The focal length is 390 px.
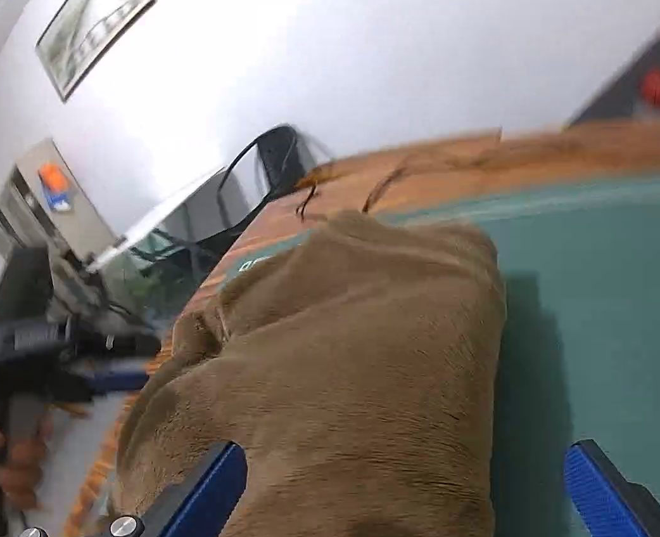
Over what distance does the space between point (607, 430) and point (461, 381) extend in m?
0.097

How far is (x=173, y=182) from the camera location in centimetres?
245.7

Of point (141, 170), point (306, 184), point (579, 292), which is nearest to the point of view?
point (579, 292)

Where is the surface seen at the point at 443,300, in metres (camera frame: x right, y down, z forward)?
(0.063, 0.017, 0.210)

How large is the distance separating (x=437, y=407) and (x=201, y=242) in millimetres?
2525

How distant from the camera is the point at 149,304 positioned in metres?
2.909

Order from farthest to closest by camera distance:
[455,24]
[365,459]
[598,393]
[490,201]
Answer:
[455,24], [490,201], [598,393], [365,459]

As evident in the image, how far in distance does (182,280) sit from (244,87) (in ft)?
5.131

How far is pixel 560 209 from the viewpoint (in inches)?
13.74

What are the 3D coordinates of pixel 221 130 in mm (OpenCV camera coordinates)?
(-647, -806, 2115)

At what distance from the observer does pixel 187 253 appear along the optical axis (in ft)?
7.376

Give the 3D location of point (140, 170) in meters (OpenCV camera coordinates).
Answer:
(-1.341, -0.721, 2.469)

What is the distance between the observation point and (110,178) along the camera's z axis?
2.596m

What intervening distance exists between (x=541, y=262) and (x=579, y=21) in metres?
1.657

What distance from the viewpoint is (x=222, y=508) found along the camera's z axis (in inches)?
3.57

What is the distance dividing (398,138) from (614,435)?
6.075 feet

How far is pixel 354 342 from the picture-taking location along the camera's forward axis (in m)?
0.196

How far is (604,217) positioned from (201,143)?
2.283 metres

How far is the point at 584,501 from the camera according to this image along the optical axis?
7.7cm

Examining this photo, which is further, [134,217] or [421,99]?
[134,217]

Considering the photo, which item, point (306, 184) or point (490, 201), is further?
point (306, 184)

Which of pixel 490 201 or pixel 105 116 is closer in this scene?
pixel 490 201

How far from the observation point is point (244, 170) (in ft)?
7.284
